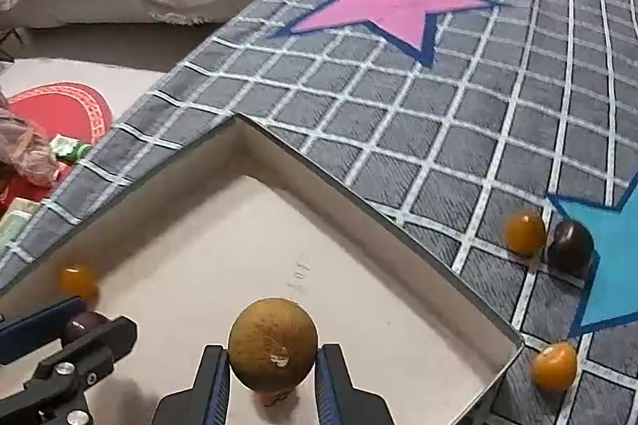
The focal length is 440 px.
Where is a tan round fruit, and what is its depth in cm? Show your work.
Location: (274, 344)
Edge pixels: (238, 380), (306, 312)
Span in pixels = √((306 - 238)² + (380 - 312)²) = 96 px
Physical span ≈ 2.6 cm
Depth = focal length · physical span / span in pixels = 440 · 2.6 / 96 = 11.9 cm
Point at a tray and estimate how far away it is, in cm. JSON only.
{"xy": [369, 217], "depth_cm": 19.9}
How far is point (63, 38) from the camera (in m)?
1.910
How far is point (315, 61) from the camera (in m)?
0.327
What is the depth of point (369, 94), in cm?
29.0
